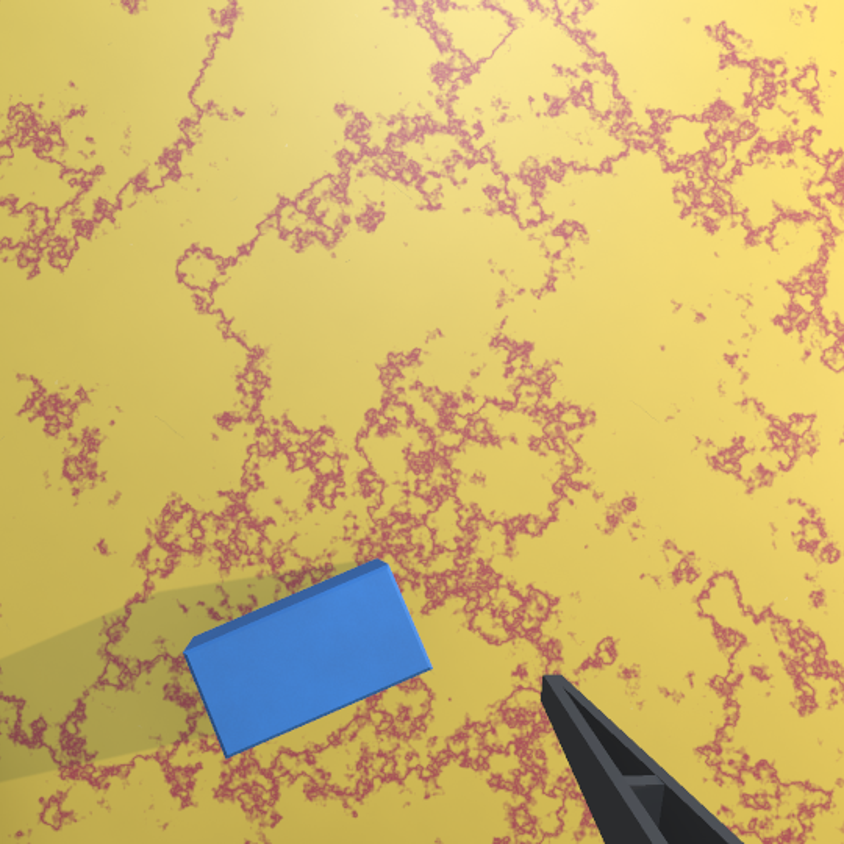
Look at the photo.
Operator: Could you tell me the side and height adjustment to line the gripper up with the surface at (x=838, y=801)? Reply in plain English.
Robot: 24.9 centimetres right and 18.7 centimetres down to line up with the surface at (x=838, y=801).
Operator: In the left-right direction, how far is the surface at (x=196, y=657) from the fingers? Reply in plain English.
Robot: Maybe 2.5 centimetres left.
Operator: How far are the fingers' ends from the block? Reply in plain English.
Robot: About 21.3 centimetres straight-line.
